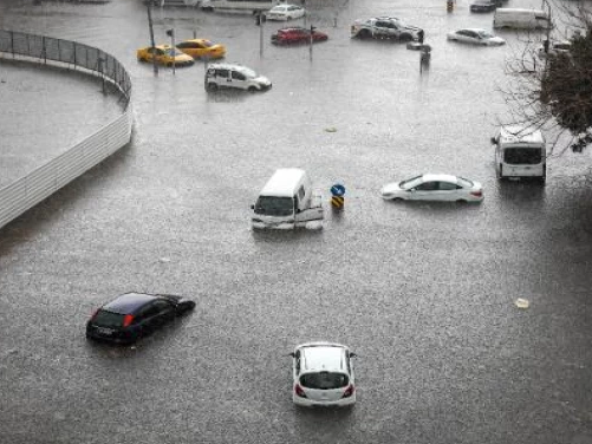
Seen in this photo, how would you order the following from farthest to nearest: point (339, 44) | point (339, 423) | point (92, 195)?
point (339, 44) > point (92, 195) > point (339, 423)

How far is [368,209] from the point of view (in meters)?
30.0

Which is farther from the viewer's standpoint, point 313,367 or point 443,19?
point 443,19

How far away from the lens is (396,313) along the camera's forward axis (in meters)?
23.9

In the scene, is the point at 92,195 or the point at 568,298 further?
the point at 92,195

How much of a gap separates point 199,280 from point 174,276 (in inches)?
26.5

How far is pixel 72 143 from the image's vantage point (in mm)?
35865

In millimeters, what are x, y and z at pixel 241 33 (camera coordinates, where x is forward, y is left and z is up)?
(54476, 2847, 9867)

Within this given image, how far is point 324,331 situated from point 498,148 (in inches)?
494

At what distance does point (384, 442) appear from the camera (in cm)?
1898

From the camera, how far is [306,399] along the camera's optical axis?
19.9 meters

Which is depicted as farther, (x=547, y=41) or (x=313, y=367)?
(x=547, y=41)

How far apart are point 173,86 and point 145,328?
2241 centimetres

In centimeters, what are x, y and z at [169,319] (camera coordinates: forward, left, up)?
(2331, 283, -218)

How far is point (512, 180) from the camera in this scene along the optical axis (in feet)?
105

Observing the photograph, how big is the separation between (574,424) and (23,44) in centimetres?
3625

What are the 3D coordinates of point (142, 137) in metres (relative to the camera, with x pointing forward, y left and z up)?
(36.43, 5.38, 2.96)

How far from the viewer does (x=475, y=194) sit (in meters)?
30.3

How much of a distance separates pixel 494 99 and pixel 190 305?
2141 centimetres

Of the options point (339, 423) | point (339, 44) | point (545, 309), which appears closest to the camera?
point (339, 423)

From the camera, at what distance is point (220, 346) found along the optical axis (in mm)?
22409

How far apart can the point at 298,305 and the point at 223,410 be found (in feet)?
15.9

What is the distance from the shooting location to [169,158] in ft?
112
